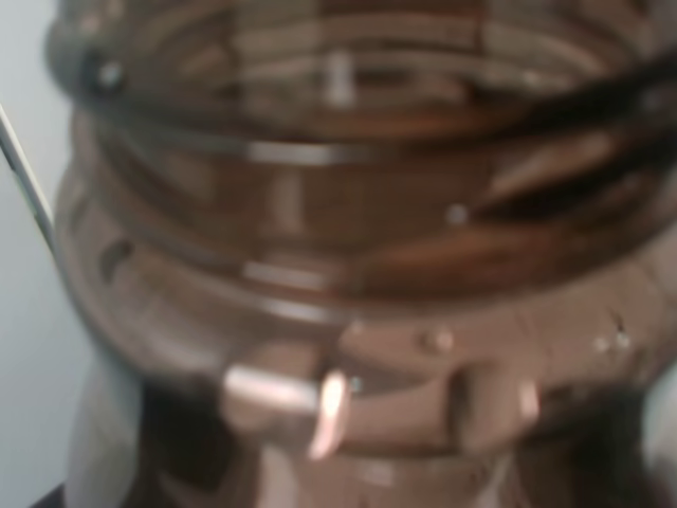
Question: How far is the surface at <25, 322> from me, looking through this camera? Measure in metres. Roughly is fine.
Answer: ~0.32m.

